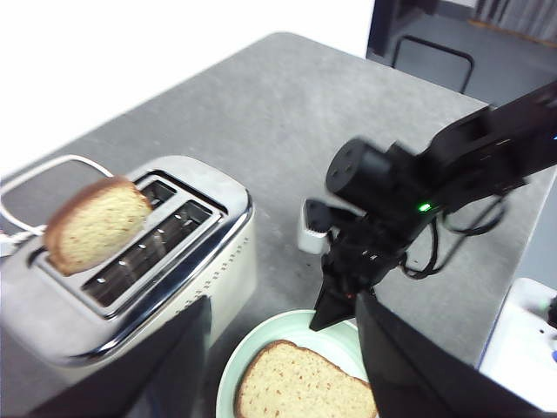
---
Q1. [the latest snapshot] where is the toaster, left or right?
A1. left

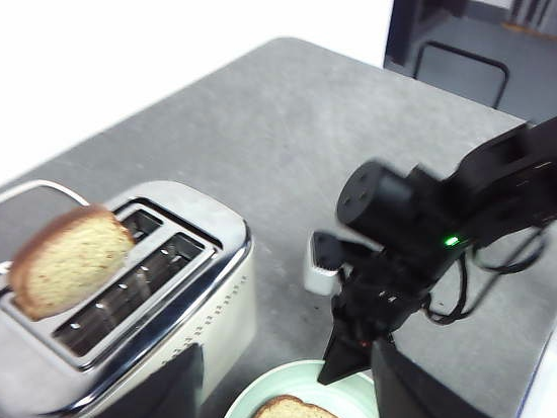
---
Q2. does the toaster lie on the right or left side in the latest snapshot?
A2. left

